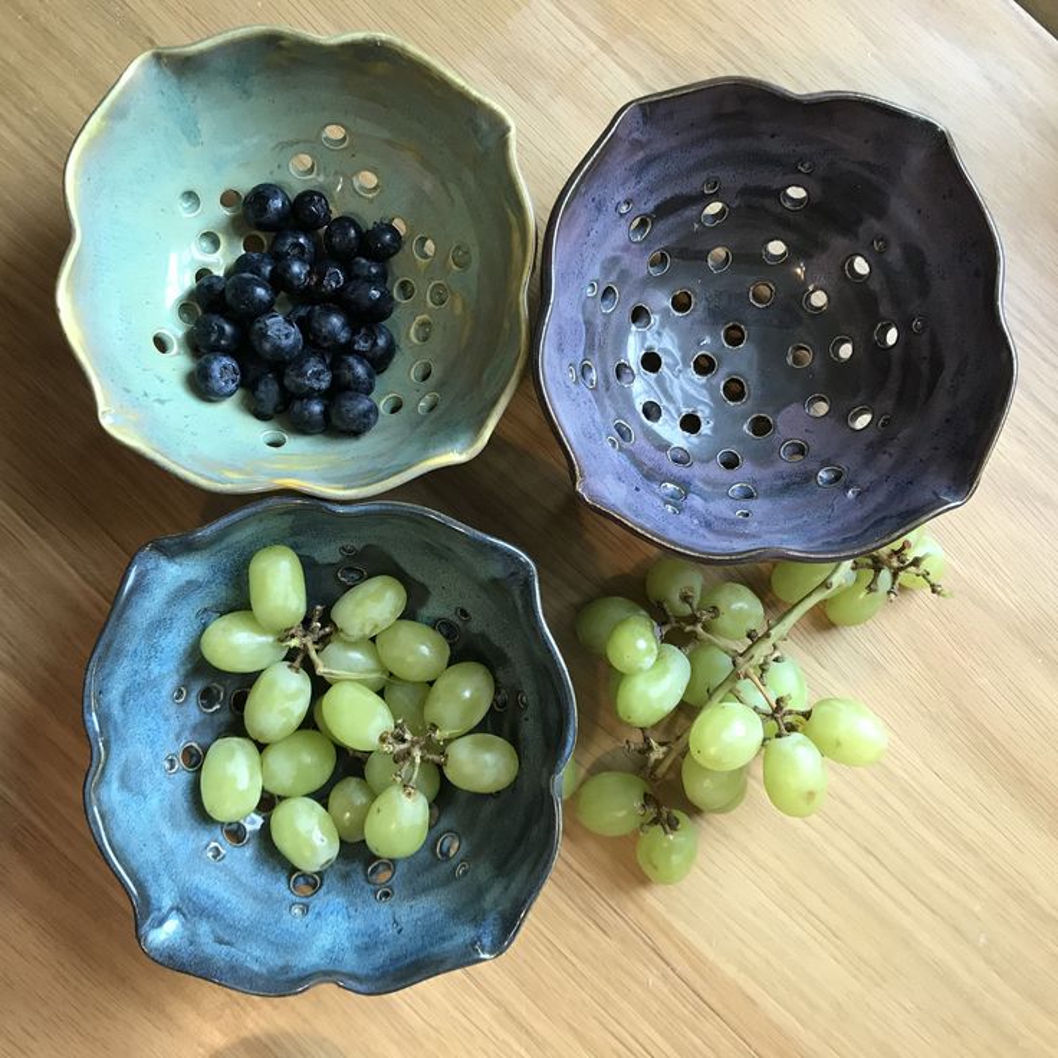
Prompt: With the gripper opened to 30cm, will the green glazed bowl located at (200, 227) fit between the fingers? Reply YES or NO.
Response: YES.

